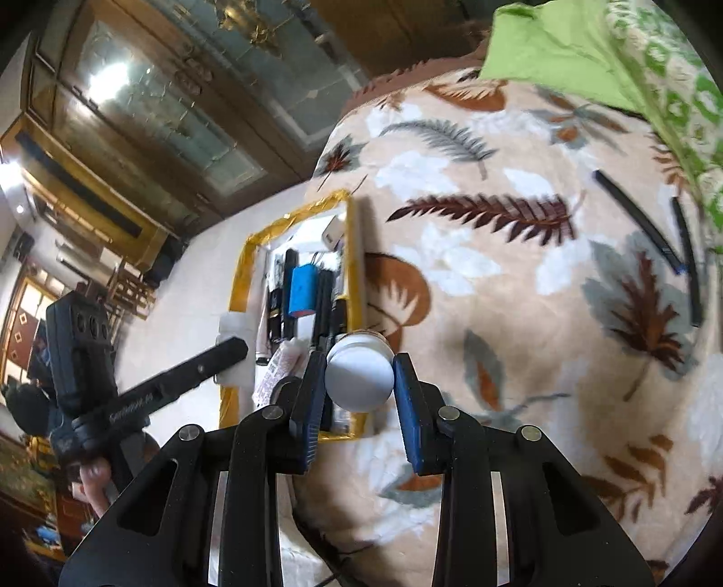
the white bottle at (359, 377) camera distance	11.0 cm
deeper of the point at (447, 423) and the point at (200, 133)	the point at (200, 133)
camera proximity the point at (354, 281) vs the point at (356, 394)	the point at (356, 394)
the white bottle at (359, 377) → the point at (356, 394) length	0.8 cm
the point at (180, 111) distance from viewpoint	101.1 cm
